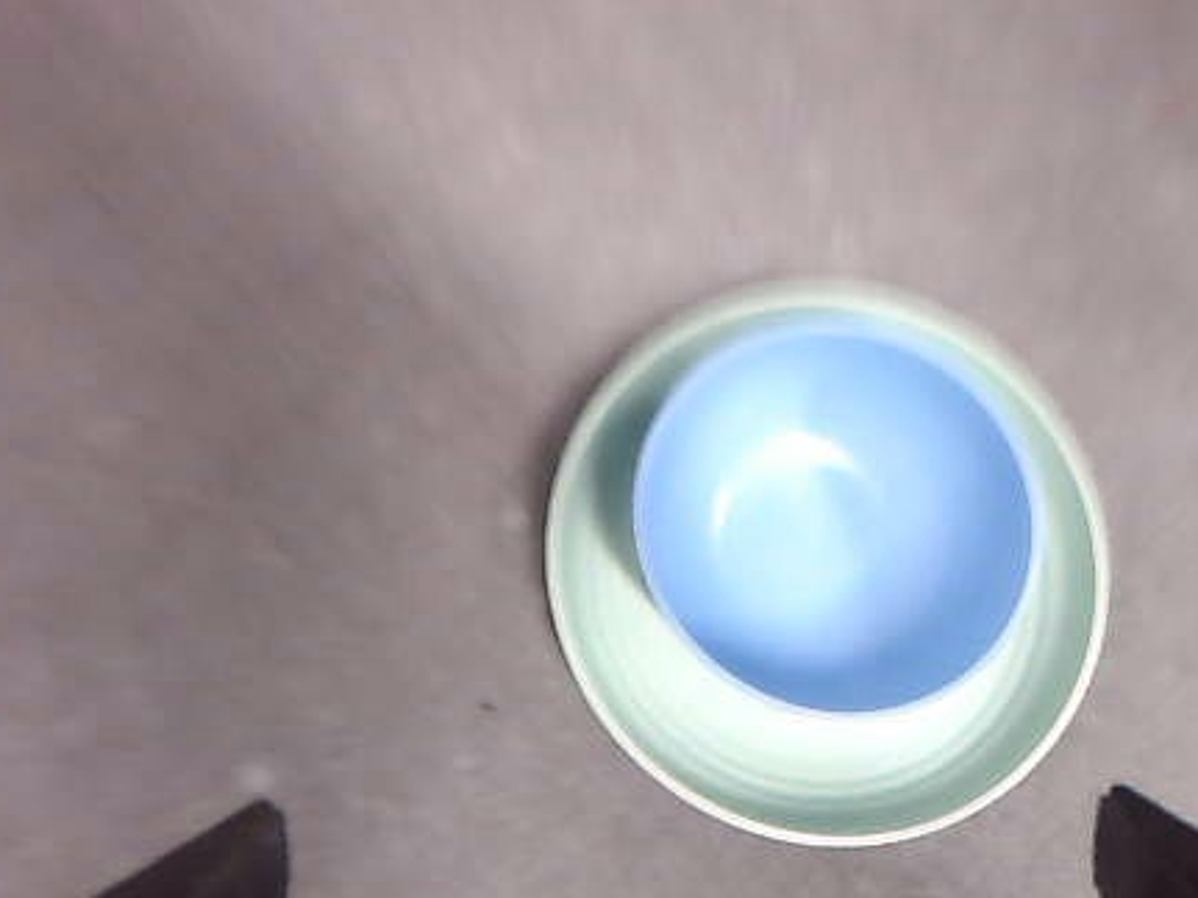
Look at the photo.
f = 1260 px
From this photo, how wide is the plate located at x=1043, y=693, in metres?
The true width of the plate located at x=1043, y=693 is 0.21 m.

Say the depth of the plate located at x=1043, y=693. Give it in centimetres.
Looking through the camera, the plate located at x=1043, y=693 is about 46 cm away.

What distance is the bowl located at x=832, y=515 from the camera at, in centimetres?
The bowl located at x=832, y=515 is at a depth of 46 cm.

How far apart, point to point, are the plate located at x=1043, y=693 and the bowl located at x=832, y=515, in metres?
distance from the plate located at x=1043, y=693 to the bowl located at x=832, y=515 is roughly 0.10 m

